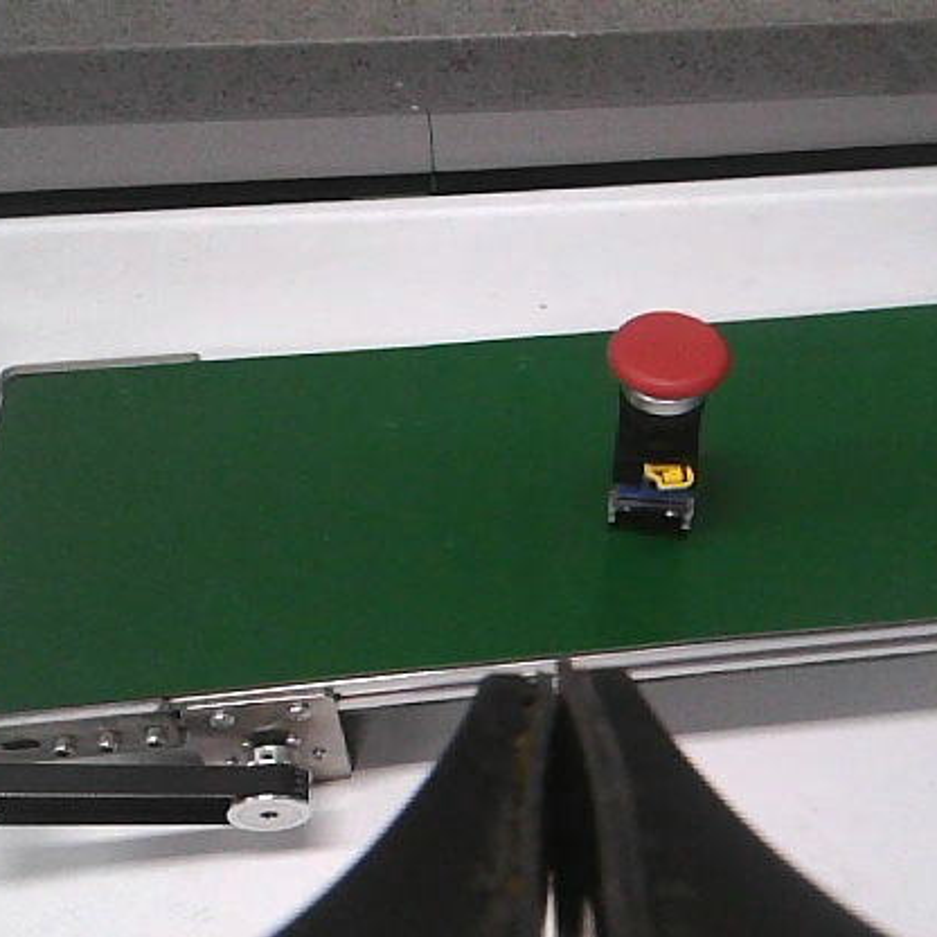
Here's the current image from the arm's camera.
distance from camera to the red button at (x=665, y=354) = 34.8 cm
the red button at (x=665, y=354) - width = 3.8 cm
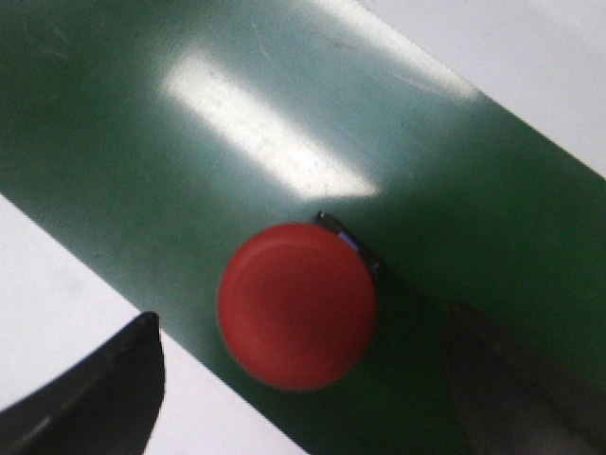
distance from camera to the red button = 12.3 cm
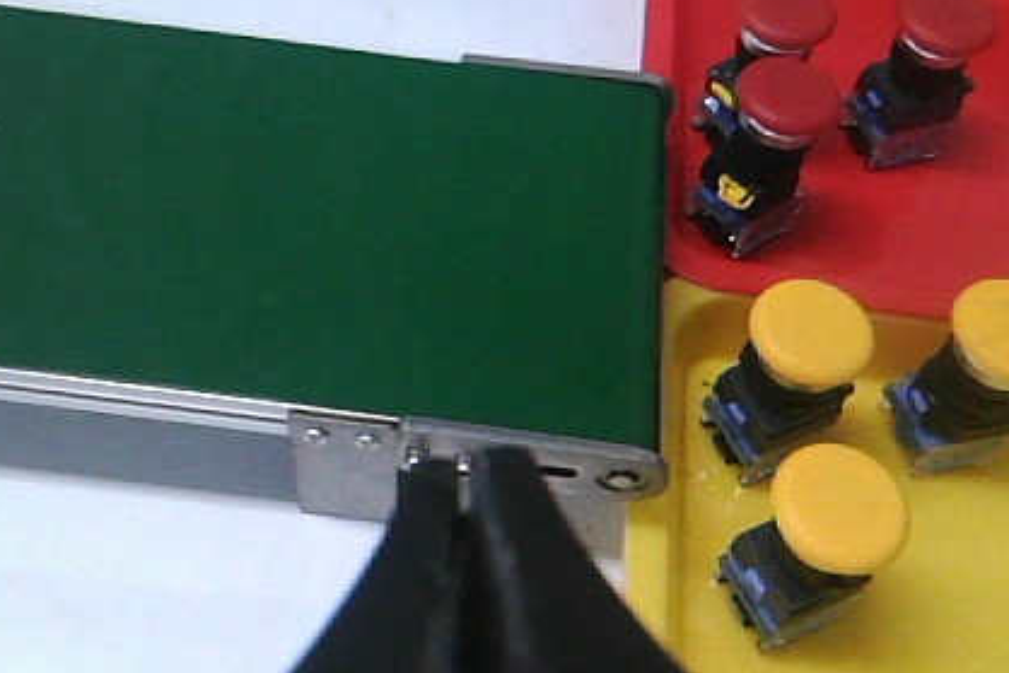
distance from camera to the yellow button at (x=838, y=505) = 33.3 cm
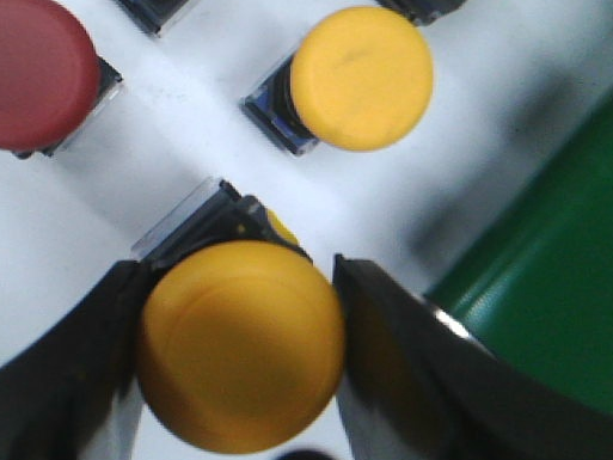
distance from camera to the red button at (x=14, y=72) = 13.7 cm
